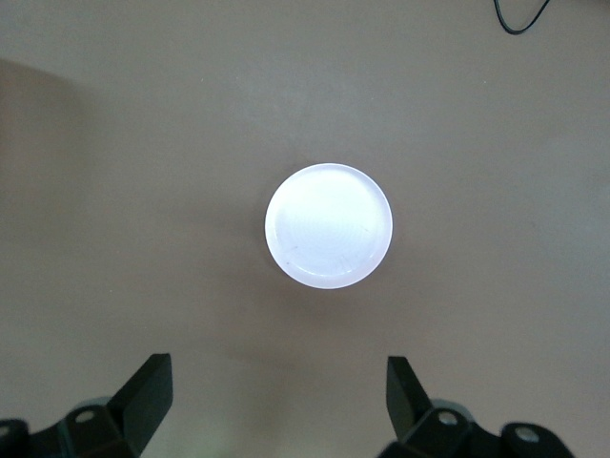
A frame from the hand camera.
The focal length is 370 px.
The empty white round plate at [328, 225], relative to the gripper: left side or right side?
right
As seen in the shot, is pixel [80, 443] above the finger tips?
no
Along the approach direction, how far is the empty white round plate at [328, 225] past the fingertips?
~39.0 centimeters
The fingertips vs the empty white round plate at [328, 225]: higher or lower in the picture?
lower
